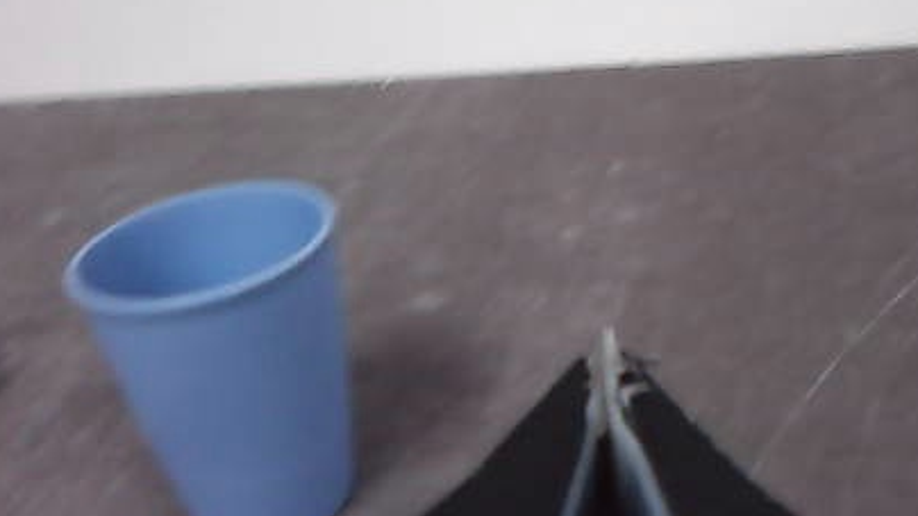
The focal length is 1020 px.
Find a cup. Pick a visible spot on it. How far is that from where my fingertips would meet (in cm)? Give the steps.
Where the fingertips would meet: at (605, 383), depth: about 13.4 cm
Cup: at (212, 392), depth: about 31.7 cm
Ahead = object depth - fingertip depth = 31.7 - 13.4 = 18.3 cm
Right of the fingertips: about -12.1 cm
Down from the fingertips: about 3.8 cm
Distance = sqrt(ahead^2 + right^2 + down^2) = sqrt(18.3^2 + (-12.1)^2 + 3.8^2) = 22.3 cm
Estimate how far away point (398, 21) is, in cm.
77.6
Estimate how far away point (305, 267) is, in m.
0.321
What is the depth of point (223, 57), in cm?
80.4
